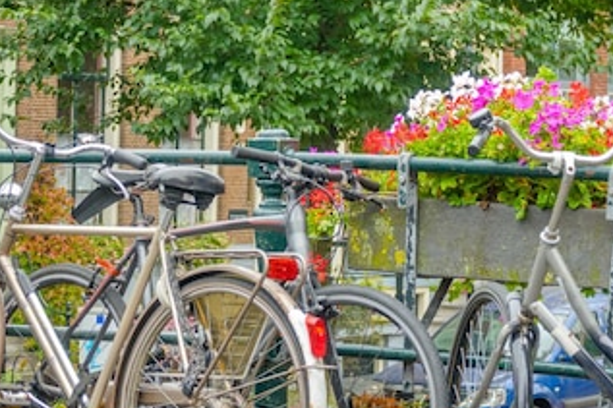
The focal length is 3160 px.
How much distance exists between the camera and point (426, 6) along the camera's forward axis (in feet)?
99.3

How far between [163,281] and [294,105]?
72.6ft

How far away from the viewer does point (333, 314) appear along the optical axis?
917cm

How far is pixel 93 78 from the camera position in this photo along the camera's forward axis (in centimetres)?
3708

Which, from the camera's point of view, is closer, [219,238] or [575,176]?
[575,176]

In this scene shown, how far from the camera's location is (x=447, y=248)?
35.0ft

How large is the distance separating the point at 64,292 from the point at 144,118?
2881cm

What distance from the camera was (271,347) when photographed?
9.16m

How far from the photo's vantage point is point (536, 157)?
8.75m

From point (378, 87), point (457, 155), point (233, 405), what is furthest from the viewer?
point (378, 87)

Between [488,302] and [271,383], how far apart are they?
70 cm

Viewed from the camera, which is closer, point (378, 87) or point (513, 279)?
point (513, 279)

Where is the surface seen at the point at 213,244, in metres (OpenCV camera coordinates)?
(-0.35, 0.15, 12.01)

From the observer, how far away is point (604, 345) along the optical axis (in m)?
8.66

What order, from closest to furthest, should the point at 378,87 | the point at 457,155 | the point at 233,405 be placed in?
the point at 233,405, the point at 457,155, the point at 378,87

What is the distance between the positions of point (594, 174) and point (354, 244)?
1739mm

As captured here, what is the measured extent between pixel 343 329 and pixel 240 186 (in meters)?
33.5

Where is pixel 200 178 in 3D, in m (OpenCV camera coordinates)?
(-0.32, -0.07, 9.40)

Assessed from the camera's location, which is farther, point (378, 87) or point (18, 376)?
point (378, 87)

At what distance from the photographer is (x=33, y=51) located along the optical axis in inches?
1346

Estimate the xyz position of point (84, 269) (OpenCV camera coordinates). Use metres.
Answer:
(-0.73, 0.22, 10.36)

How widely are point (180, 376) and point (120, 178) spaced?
0.74 metres

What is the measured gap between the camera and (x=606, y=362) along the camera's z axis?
925 centimetres
